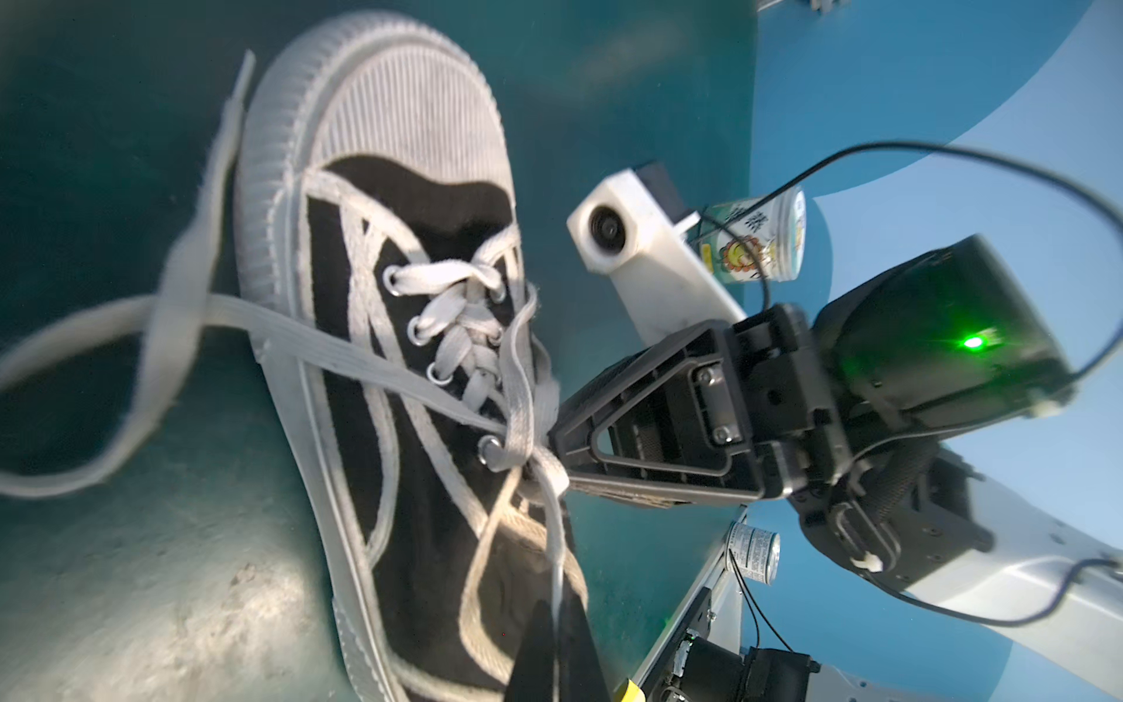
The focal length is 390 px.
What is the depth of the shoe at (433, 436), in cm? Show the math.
True size ≈ 13.7 cm
Edges: (184, 233), (570, 548)
Size in the image = √((570 - 184)² + (548 - 233)²) = 498 px
Distance = focal length × true size / size in the image = 390 × 13.7 / 498 = 10.7 cm
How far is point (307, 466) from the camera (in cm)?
12.1
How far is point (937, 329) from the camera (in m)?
0.14
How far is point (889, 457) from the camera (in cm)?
17.3
